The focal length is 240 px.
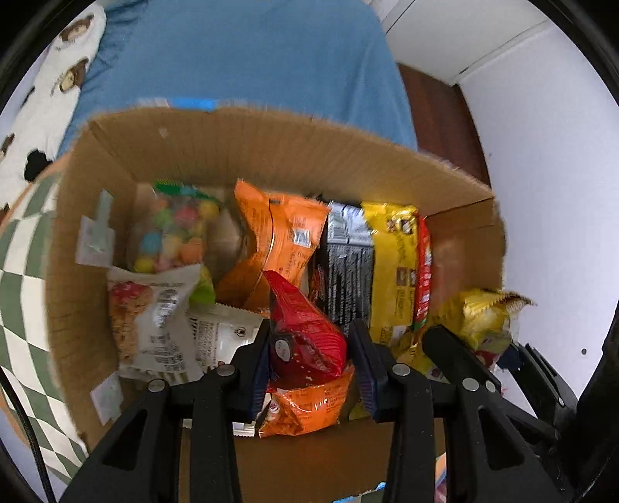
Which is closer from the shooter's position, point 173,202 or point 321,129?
point 321,129

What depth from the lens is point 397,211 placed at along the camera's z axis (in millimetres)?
216

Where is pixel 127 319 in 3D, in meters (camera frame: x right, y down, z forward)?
(-0.120, 0.040, 0.122)

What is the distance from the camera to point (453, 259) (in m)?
0.228

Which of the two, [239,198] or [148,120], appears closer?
[148,120]

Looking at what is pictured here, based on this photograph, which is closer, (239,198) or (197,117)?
(197,117)

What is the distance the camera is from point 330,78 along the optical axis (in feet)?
1.918

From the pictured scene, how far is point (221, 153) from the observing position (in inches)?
5.29

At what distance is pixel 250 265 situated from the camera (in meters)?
0.172

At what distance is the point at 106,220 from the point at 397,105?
0.836m

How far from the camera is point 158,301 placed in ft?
0.424

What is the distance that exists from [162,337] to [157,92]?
727mm

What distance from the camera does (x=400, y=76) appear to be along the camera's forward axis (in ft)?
2.147

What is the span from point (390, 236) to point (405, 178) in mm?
61

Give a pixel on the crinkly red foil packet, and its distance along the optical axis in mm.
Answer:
[305,329], 96 mm

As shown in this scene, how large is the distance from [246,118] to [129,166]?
10.6 cm

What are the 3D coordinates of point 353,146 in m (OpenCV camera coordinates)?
(0.027, -0.067, 0.128)

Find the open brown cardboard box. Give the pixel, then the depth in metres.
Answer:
[270, 147], 0.132 metres

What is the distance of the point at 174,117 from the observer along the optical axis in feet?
0.312
